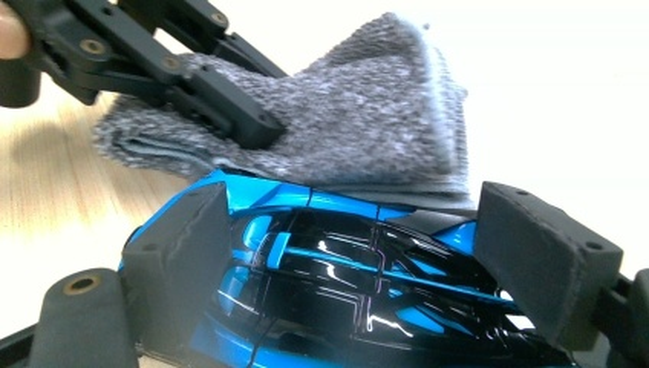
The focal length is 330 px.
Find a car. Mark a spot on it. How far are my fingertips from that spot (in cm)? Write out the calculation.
Where the fingertips would meet: pixel (350, 203), depth: about 11.2 cm
Car: pixel (342, 281), depth: about 7.9 cm
Ahead = object depth - fingertip depth = 7.9 - 11.2 = -3.3 cm
Right of the fingertips: about -0.5 cm
Down from the fingertips: about 1.7 cm
Straight-line distance = sqrt(ahead^2 + right^2 + down^2) = sqrt((-3.3)^2 + (-0.5)^2 + 1.7^2) = 3.7 cm
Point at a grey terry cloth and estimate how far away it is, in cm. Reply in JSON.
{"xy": [371, 144], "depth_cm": 11.4}
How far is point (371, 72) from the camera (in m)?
0.13
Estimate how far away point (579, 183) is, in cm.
14.3
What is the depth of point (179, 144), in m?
0.13
